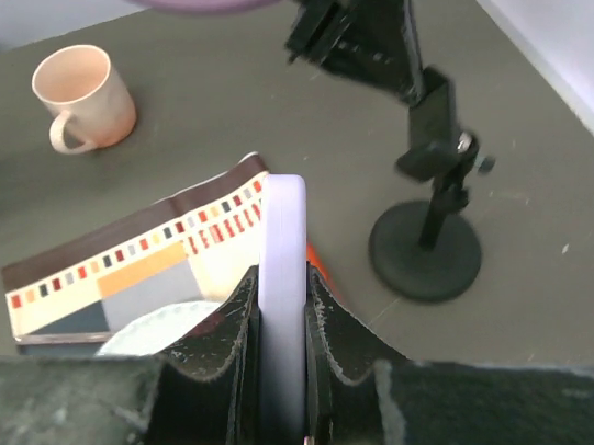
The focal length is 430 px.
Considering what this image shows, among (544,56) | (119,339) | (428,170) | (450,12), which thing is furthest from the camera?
(450,12)

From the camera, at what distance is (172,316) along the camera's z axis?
1.291 ft

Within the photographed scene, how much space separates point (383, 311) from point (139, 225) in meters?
0.279

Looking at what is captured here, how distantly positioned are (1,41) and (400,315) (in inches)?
28.27

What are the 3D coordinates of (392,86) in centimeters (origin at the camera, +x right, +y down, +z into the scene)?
(6.5, -9.3, 29.2)

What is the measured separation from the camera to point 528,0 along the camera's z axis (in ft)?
1.849

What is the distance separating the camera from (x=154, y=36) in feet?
2.022

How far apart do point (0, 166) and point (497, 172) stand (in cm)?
59.7

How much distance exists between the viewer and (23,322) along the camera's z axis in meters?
0.435

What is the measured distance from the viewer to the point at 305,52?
25.6cm

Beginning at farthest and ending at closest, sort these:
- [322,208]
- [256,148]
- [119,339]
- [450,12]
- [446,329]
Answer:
[450,12]
[256,148]
[322,208]
[446,329]
[119,339]

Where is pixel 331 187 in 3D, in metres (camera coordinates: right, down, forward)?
(0.038, -0.039, 0.486)

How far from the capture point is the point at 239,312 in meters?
0.101

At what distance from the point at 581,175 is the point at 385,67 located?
1.082 feet

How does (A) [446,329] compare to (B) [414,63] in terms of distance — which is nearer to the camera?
(B) [414,63]

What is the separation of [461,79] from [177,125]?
368mm

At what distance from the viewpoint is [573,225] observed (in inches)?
17.73

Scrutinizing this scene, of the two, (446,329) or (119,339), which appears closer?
(119,339)

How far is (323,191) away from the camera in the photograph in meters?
0.485

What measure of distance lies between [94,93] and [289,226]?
16.89 inches

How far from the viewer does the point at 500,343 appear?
402 mm

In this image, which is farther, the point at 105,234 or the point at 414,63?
the point at 105,234

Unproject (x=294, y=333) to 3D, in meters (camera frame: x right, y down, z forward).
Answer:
(-0.001, 0.027, 0.104)
